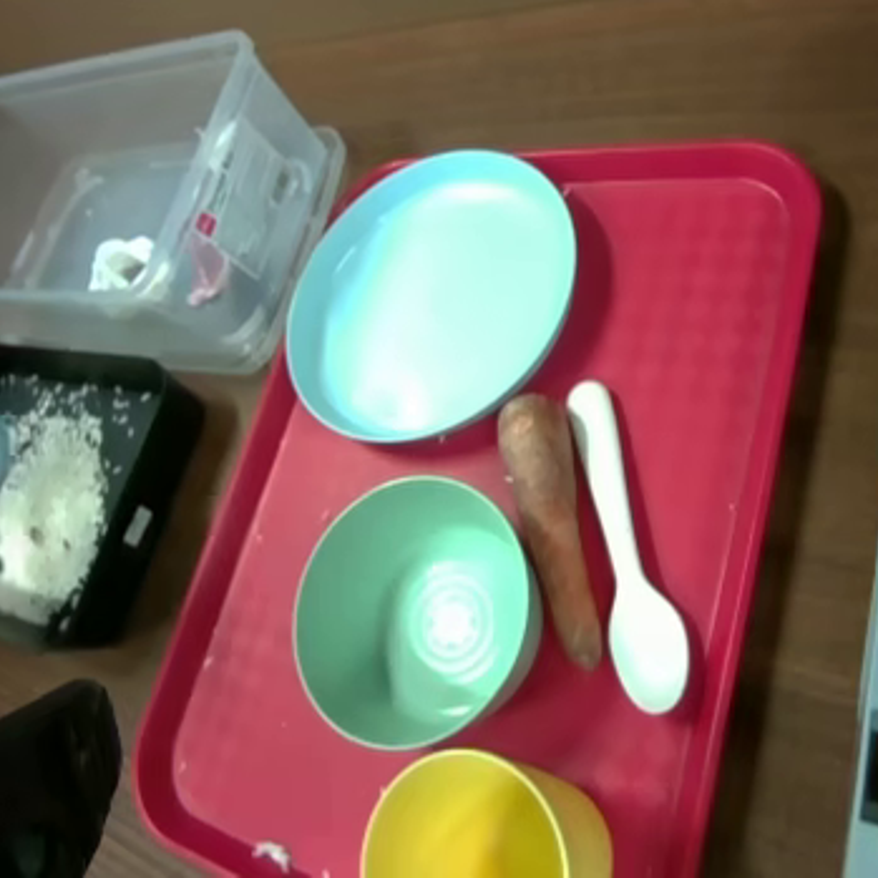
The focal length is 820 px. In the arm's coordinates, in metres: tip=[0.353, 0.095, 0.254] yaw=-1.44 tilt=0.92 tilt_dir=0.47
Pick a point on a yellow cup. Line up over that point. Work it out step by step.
Yellow cup: at (476, 816)
Going straight down, the gripper lands at: (774, 770)
Gap right in the picture ≈ -0.112 m
Gap up in the picture ≈ -0.018 m
Picture right, in the arm's axes = (cos(yaw), sin(yaw)) = (cos(-1.44), sin(-1.44)) = (0.130, -0.991)
Picture up, in the arm's axes = (-sin(yaw), cos(yaw)) = (0.991, 0.130)
Move = gap right * picture right + gap up * picture up = -0.112 * (0.130, -0.991) + (-0.018) * (0.991, 0.130) = (-0.032, 0.109) m
New position = tip + move = (0.353, 0.095) + (-0.032, 0.109) = (0.321, 0.204) m
Length of the move = sqrt((-0.032)^2 + 0.109^2) = 0.114 m
Lined up before the move (within 0.02 m)? 0.114 >= 0.02, so no
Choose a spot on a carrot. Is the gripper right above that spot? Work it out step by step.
Carrot: at (532, 423)
Going straight down, the gripper lands at: (774, 770)
Gap right in the picture ≈ -0.087 m
Gap up in the picture ≈ 0.149 m
Picture right, in the arm's axes = (cos(yaw), sin(yaw)) = (cos(-1.44), sin(-1.44)) = (0.130, -0.991)
Picture up, in the arm's axes = (-sin(yaw), cos(yaw)) = (0.991, 0.130)
Move = gap right * picture right + gap up * picture up = -0.087 * (0.130, -0.991) + 0.149 * (0.991, 0.130) = (0.136, 0.106) m
New position = tip + move = (0.353, 0.095) + (0.136, 0.106) = (0.489, 0.201) m
Length of the move = sqrt(0.136^2 + 0.106^2) = 0.172 m
Lined up (within 0.02 m)? 0.172 >= 0.02, so no
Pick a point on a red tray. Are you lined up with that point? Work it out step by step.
Red tray: at (695, 212)
Going straight down, the gripper lands at: (774, 770)
Gap right in the picture ≈ -0.007 m
Gap up in the picture ≈ 0.267 m
Picture right, in the arm's axes = (cos(yaw), sin(yaw)) = (cos(-1.44), sin(-1.44)) = (0.130, -0.991)
Picture up, in the arm's axes = (-sin(yaw), cos(yaw)) = (0.991, 0.130)
Move = gap right * picture right + gap up * picture up = -0.007 * (0.130, -0.991) + 0.267 * (0.991, 0.130) = (0.264, 0.042) m
New position = tip + move = (0.353, 0.095) + (0.264, 0.042) = (0.617, 0.137) m
Length of the move = sqrt(0.264^2 + 0.042^2) = 0.267 m
Lined up (within 0.02 m)? 0.267 >= 0.02, so no
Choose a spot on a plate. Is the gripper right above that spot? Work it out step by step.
Plate: at (439, 277)
Going straight down, the gripper lands at: (774, 770)
Gap right in the picture ≈ -0.158 m
Gap up in the picture ≈ 0.266 m
Picture right, in the arm's axes = (cos(yaw), sin(yaw)) = (cos(-1.44), sin(-1.44)) = (0.130, -0.991)
Picture up, in the arm's axes = (-sin(yaw), cos(yaw)) = (0.991, 0.130)
Move = gap right * picture right + gap up * picture up = -0.158 * (0.130, -0.991) + 0.266 * (0.991, 0.130) = (0.243, 0.191) m
New position = tip + move = (0.353, 0.095) + (0.243, 0.191) = (0.596, 0.286) m
Length of the move = sqrt(0.243^2 + 0.191^2) = 0.309 m
Lined up (within 0.02 m)? 0.309 >= 0.02, so no
